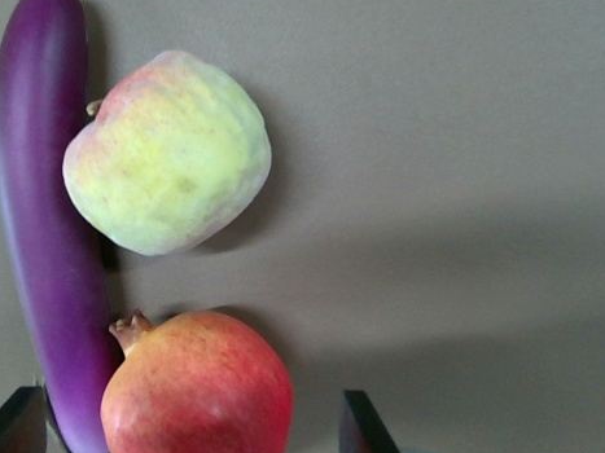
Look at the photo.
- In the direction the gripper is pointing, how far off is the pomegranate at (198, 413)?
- 0.009 m
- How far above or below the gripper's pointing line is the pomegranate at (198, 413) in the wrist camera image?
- 0.009 m down
